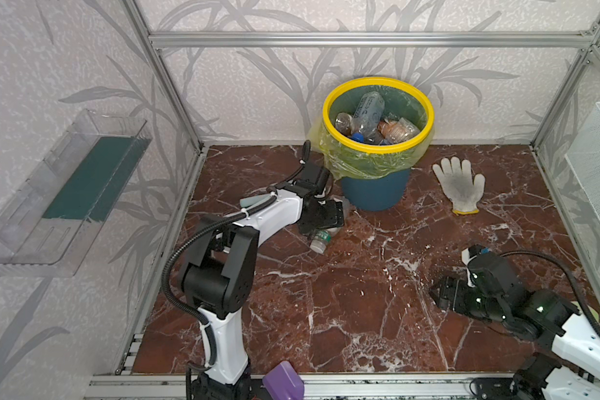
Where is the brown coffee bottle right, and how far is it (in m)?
(397, 131), 0.869 m
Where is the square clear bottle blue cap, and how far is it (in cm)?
(370, 107), 93.7 cm
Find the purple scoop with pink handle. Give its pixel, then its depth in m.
(281, 381), 0.762 m
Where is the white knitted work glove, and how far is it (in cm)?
(465, 189), 110.5 cm
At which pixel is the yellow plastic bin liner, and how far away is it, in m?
(342, 161), 0.880 m
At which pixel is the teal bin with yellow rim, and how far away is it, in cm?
(376, 194), 110.5 cm
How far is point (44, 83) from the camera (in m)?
0.67
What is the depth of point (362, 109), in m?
0.94
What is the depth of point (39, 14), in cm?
65.7
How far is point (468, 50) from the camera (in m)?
1.03
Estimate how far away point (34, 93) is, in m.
0.65
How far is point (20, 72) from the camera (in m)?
0.62
